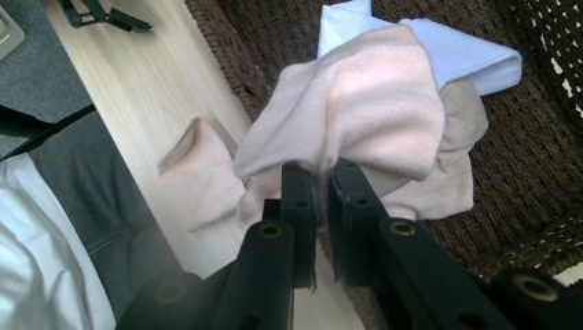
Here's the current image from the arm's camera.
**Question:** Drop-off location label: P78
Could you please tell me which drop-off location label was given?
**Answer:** Location P78

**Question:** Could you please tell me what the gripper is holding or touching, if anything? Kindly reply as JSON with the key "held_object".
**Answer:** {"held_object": "pale pink cloth"}

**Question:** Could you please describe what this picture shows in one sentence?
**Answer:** A black gripper is at a pale pink cloth over a dark brown woven basket with other fabric items, beside a light wooden surface, with part of a person visible at the left.

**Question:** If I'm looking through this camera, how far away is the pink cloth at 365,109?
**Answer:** 0.109m

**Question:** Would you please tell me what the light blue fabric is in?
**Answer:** The light blue fabric is in the dark brown woven basket.

